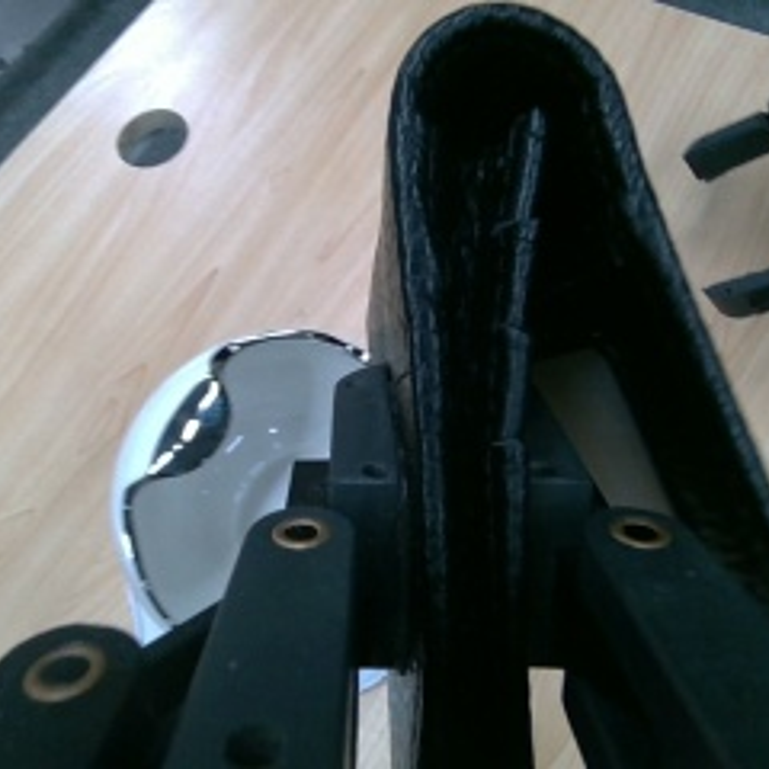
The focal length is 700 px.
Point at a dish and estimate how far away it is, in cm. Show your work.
Pixel: (216, 466)
Endpoints: (126, 572), (316, 330)
Size in pixels = sqrt((316 - 126)^2 + (572 - 330)^2) = 308 px
Physical size ≈ 11.6 cm
Distance from the camera = focal length * physical size / size in pixels = 700 * 11.6 / 308 = 26.4 cm
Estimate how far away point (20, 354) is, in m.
0.408
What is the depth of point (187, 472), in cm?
25.0
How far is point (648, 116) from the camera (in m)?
0.425
